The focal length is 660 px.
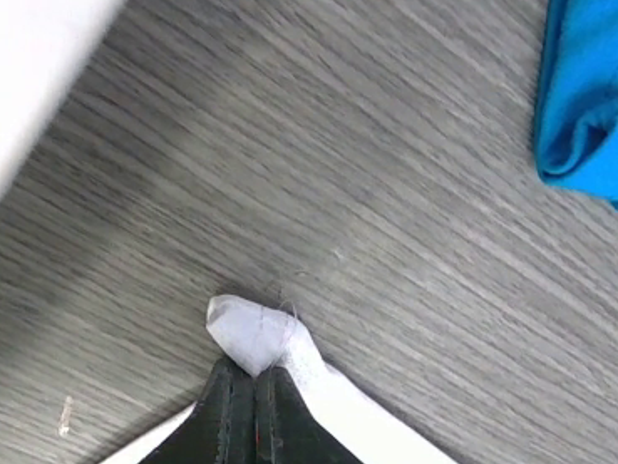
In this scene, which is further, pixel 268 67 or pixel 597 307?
pixel 597 307

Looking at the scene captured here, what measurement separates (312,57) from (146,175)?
0.040 meters

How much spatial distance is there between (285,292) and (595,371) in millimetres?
87

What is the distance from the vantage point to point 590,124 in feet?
0.445

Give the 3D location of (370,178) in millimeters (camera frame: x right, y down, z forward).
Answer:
(13, -11, 142)

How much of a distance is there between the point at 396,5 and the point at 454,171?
36mm

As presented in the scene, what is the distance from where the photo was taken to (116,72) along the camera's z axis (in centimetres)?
12.4

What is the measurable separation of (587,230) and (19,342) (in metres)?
0.131

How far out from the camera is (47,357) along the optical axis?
0.139 meters

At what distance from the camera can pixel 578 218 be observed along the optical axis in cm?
15.6

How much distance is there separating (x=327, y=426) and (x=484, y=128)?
77mm

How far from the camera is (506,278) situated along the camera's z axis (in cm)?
15.7

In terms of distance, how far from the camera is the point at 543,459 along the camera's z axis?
179mm

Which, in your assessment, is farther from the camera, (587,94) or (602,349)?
(602,349)

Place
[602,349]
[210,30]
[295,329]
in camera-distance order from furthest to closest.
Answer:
1. [602,349]
2. [295,329]
3. [210,30]

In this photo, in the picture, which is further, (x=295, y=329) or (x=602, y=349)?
(x=602, y=349)

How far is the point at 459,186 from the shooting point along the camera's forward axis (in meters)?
0.146

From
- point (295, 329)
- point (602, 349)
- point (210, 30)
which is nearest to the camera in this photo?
point (210, 30)

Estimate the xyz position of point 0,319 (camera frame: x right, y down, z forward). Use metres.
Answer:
(-0.065, 0.018, 0.134)

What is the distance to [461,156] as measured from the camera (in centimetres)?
14.4

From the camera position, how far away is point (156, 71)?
12.5cm

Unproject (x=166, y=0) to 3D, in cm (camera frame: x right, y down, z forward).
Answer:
(-2.6, -4.2, 12.1)

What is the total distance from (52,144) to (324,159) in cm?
5.4
